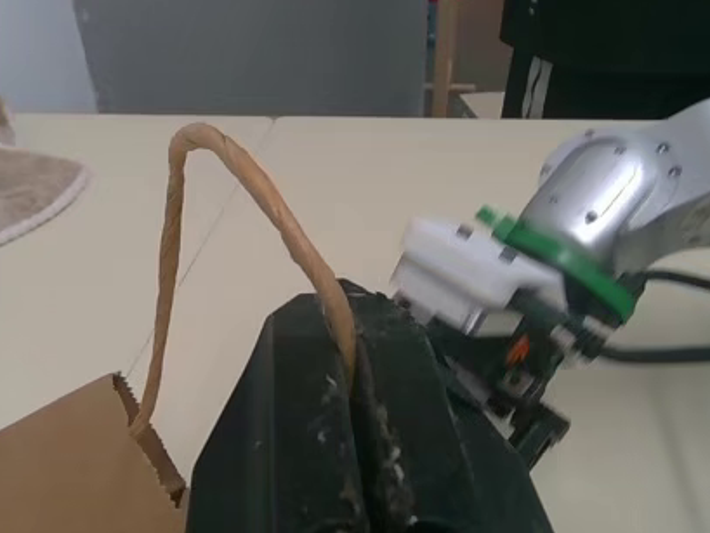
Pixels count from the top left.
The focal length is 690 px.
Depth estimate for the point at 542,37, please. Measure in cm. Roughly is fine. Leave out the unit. 90
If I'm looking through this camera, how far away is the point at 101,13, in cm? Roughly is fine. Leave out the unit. 91
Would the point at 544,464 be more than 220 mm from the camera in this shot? yes
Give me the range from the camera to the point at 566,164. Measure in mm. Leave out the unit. 297
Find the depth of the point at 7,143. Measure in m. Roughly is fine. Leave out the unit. 0.66
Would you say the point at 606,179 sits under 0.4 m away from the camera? yes
